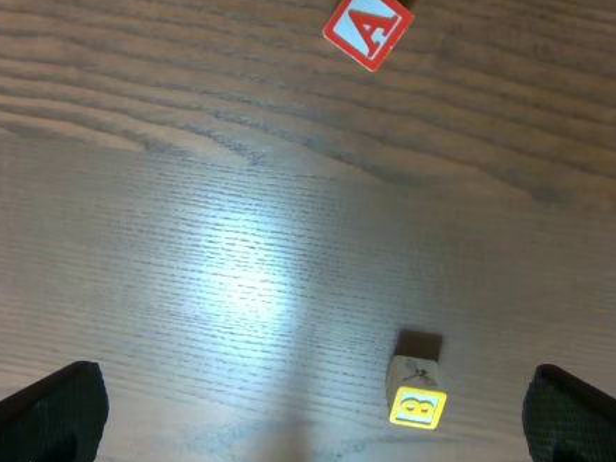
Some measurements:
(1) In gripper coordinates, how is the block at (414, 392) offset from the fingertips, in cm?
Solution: 6.2 centimetres right, then 13.6 centimetres down, then 12.9 centimetres forward
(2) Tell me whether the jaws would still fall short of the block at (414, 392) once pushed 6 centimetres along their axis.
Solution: yes
